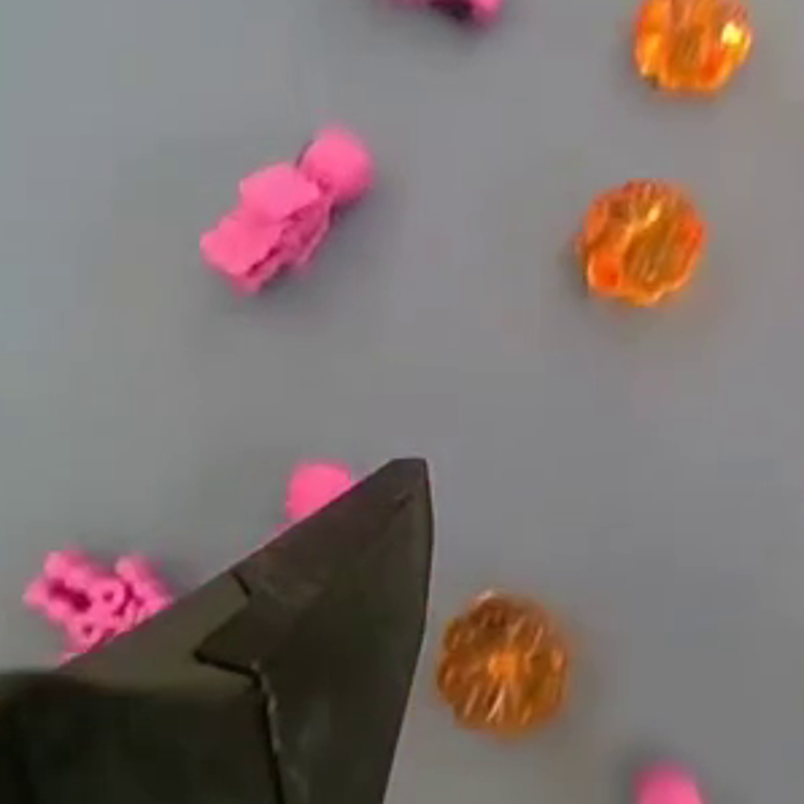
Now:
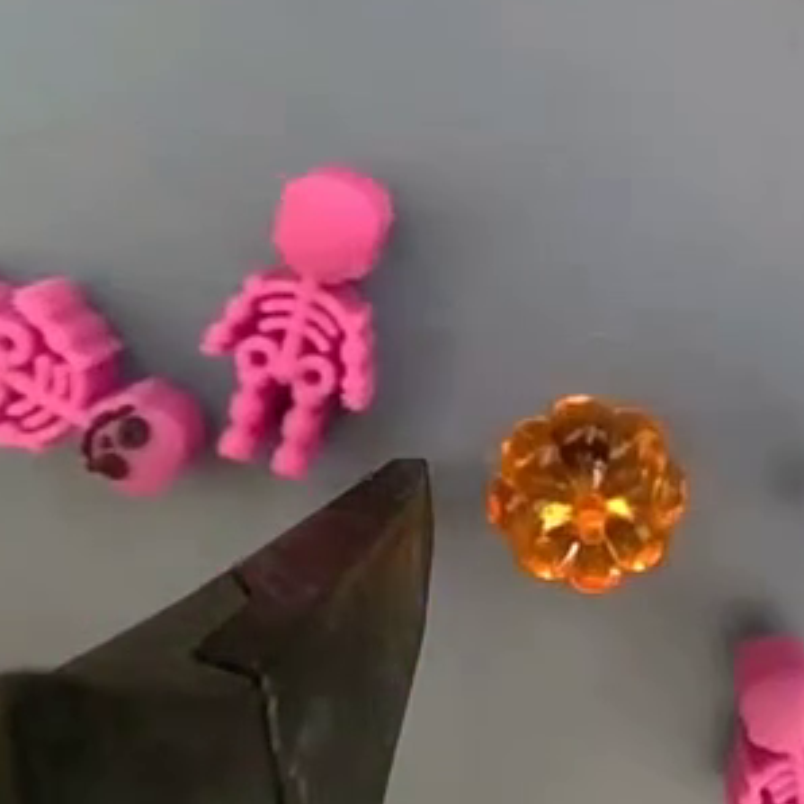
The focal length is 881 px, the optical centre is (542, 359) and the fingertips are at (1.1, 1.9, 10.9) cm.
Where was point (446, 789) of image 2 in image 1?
out of view
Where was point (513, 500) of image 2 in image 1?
[450, 672]
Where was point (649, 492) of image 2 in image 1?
[545, 652]
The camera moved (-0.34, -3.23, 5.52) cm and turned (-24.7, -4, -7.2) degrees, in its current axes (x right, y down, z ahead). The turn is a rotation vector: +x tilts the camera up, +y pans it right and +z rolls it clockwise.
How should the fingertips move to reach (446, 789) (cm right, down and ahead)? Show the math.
In image 1: out of view, so can't triangulate
Depth by eye ≈ 12.0 cm
Right of the camera = (x − centre x) × depth / focal length = (446 − 542) × 12.0 / 881 = -1.3 cm
Down from the camera = (y − centre y) × depth / focal length = (789 − 359) × 12.0 / 881 = 5.9 cm
From the fingertips = (right, down, depth) − fingertips = (-1.3, 5.9, 12.0) − (1.1, 1.9, 10.9) = (-2.4, 4.0, 1.1) cm
Is that point where the fingertips would close? no
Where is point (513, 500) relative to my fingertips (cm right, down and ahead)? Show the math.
In image 1: (450, 672)
Lens distortion: small
Without the rotation = (450, 672) rotated by (24.7, 4, 7.2) degrees = (503, 271)
Parallax in y = 271 − 500 = -229 px
Pixels from centre = 271 − 359 = -88 px
Depth = (focal length × move down − pixels from centre × move ahead) / parallax = (881 × (-3.23) − (-88) × 5.52) / (-229) = (-2845.63 − (-485.76)) / (-229) = -2359.87 / (-229) = 10.3 cm
Right of the camera = (x − centre x) × depth / focal length = (513 − 542) × 10.3 / 881 = -0.3 cm
Down from the camera = (y − centre y) × depth / focal length = (500 − 359) × 10.3 / 881 = 1.6 cm
From the fingertips = (right, down, depth) − fingertips = (-0.3, 1.6, 10.3) − (1.1, 1.9, 10.9) = (-1.4, -0.3, -0.6) cm
Is that point where the fingertips would close? yes
